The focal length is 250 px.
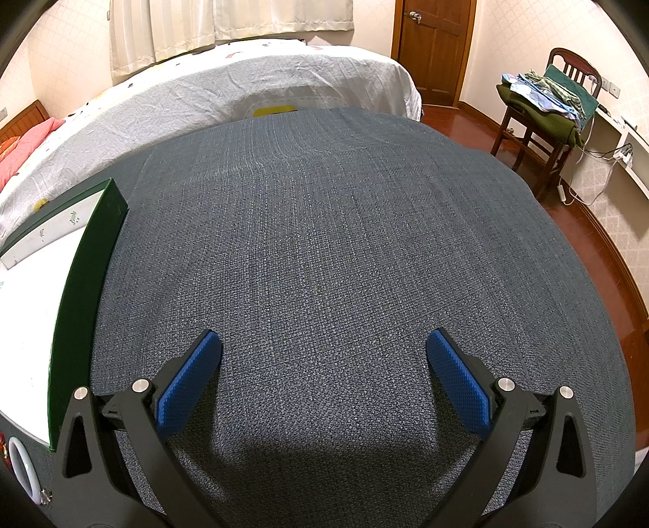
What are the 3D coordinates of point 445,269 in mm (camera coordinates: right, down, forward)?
(73, 5, 139)

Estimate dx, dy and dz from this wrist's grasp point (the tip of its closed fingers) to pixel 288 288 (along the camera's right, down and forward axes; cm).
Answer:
(-2.1, -2.2, 0.3)

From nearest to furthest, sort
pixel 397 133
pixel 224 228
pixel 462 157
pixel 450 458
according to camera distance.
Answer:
pixel 450 458 → pixel 224 228 → pixel 462 157 → pixel 397 133

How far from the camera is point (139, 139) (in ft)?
0.976

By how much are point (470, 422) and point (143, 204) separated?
268 mm

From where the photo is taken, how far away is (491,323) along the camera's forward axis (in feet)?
0.378

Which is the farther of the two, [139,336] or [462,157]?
[462,157]

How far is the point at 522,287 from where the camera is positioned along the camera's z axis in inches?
5.02

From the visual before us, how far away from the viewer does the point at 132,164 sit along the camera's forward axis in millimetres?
258

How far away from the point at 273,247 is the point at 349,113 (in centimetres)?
26.9

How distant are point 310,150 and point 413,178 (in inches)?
3.96

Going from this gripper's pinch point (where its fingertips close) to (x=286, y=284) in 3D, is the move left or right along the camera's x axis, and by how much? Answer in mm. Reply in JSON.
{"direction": "left", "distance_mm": 22}

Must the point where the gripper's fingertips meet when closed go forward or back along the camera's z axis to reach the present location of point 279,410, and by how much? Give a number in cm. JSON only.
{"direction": "back", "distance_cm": 3.6}

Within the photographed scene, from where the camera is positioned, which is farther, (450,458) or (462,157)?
(462,157)

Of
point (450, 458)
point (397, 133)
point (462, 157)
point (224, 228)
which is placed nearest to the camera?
point (450, 458)

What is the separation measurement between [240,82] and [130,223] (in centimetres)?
28.3

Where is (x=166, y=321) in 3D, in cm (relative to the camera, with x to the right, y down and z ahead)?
(-8.8, 3.4, 11.5)

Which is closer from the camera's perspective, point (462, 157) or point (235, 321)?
point (235, 321)

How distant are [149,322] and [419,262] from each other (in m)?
0.162

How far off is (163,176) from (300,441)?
0.270 meters

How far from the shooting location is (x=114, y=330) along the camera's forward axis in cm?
10.8

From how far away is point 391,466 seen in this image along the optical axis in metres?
0.075

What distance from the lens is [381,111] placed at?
391 millimetres

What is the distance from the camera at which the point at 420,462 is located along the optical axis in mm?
75

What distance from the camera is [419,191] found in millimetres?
184

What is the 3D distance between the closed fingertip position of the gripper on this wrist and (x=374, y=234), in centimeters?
6.7

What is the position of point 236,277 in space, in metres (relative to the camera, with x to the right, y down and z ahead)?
(-0.050, 0.009, 0.136)
